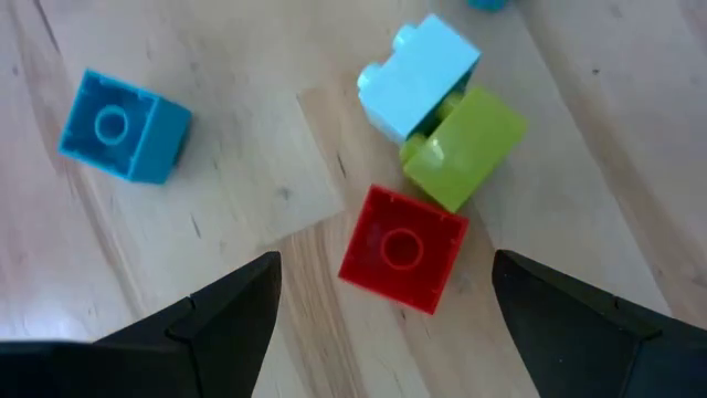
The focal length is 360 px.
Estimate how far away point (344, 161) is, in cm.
13.6
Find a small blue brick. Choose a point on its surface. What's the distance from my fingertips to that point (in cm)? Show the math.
Where the fingertips would meet: pixel (389, 264), depth ≈ 11.0 cm
Small blue brick: pixel (124, 134), depth ≈ 12.5 cm
Ahead = object depth - fingertip depth = 12.5 - 11.0 = 1.5 cm
Right of the fingertips ≈ -9.2 cm
Down from the fingertips ≈ -4.3 cm
Straight-line distance = √(ahead² + right² + down²) = √(1.5² + (-9.2)² + (-4.3)²) = 10.3 cm
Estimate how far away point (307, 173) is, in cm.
13.8
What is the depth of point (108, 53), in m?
0.151
